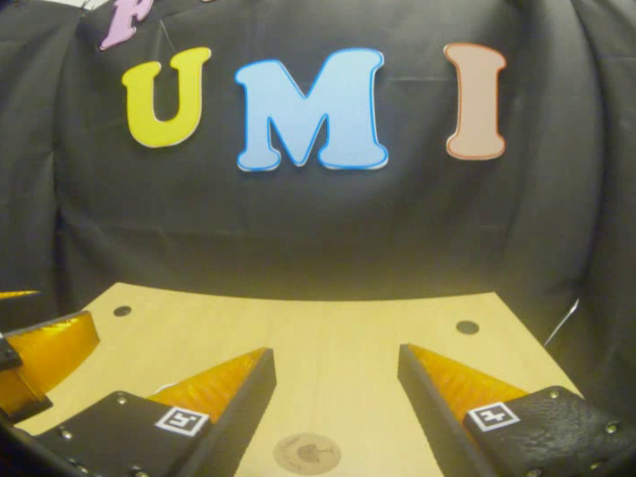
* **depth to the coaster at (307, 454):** 27.4 centimetres
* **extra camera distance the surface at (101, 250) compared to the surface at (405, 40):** 31.6 centimetres
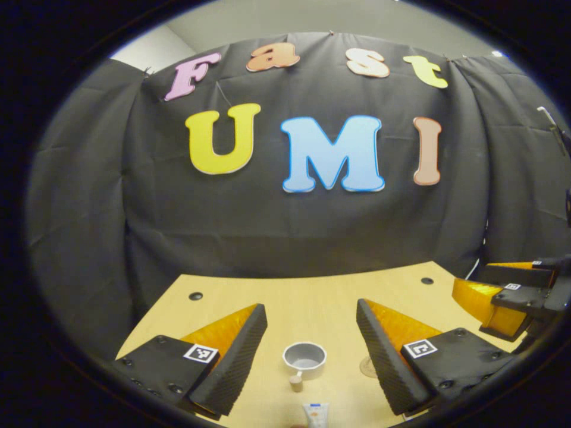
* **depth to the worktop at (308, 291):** 57.7 centimetres
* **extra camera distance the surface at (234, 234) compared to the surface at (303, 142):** 9.4 centimetres
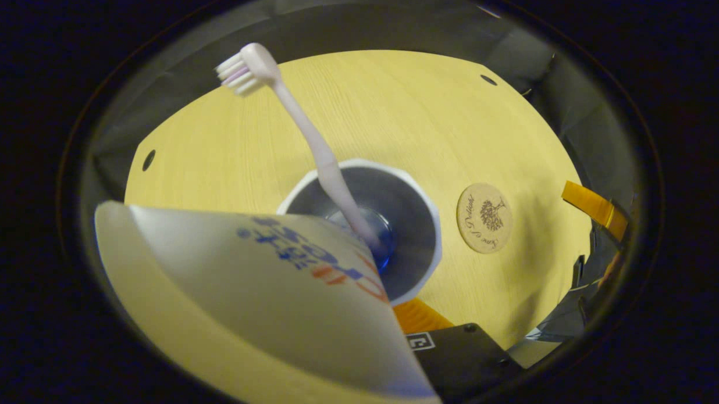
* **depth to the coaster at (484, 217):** 18.9 centimetres
